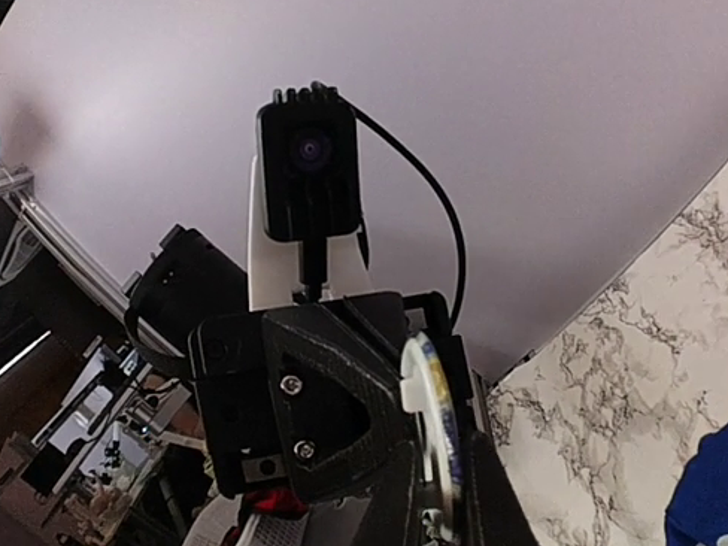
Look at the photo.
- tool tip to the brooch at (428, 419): 0.017 meters
